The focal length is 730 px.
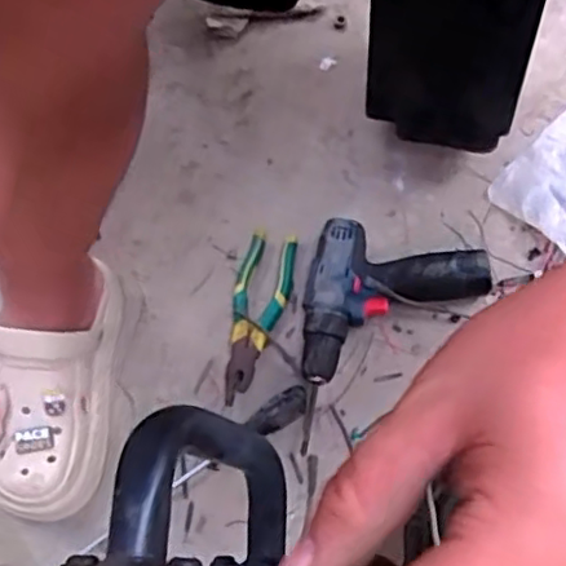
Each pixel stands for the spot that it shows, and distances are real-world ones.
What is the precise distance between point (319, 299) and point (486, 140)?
0.26 metres

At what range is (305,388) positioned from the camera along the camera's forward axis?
745 millimetres

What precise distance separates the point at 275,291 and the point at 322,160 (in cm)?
19.1

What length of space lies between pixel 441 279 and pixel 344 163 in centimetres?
21.5

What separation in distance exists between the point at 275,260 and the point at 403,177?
0.19 metres

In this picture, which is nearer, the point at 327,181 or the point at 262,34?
the point at 327,181

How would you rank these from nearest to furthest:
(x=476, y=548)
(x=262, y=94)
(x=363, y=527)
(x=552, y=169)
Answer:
(x=476, y=548) → (x=363, y=527) → (x=552, y=169) → (x=262, y=94)

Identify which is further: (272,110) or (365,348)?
(272,110)

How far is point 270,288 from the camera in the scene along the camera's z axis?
0.83m

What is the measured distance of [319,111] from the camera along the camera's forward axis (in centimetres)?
92.9

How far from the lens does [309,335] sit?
75.4 centimetres

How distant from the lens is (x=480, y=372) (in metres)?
0.18

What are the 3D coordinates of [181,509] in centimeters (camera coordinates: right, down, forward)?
(-10.0, 22.6, 73.3)

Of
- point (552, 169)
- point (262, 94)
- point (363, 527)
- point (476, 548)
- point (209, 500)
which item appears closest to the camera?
point (476, 548)

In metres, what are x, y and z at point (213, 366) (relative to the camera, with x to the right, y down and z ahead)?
(-0.073, 0.090, 0.799)

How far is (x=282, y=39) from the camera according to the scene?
98.2cm

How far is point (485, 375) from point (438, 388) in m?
0.01

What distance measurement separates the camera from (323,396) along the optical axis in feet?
2.52

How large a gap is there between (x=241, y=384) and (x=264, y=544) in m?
0.43

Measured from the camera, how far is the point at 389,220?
85.3 cm

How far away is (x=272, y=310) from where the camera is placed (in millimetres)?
800

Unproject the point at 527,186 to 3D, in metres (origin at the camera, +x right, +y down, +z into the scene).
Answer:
(0.291, -0.115, 0.845)
